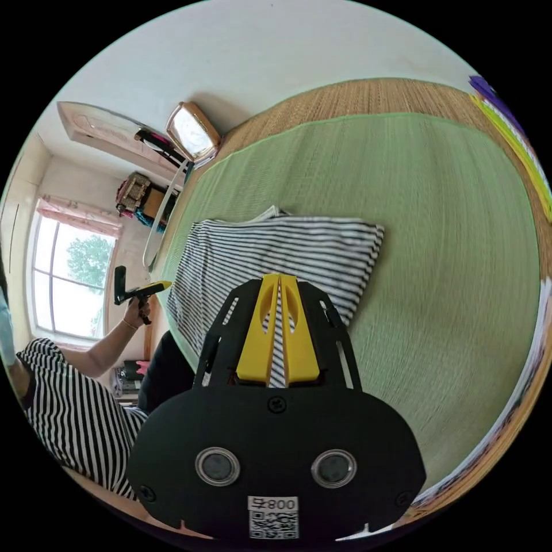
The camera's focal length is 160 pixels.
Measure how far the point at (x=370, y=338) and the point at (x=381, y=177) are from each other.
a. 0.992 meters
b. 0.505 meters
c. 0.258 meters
c
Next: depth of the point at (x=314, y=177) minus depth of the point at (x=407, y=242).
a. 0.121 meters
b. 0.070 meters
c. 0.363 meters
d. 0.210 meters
a
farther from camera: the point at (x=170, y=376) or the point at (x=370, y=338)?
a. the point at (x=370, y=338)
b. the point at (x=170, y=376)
b
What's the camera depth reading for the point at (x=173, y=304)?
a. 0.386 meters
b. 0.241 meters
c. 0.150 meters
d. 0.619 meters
d
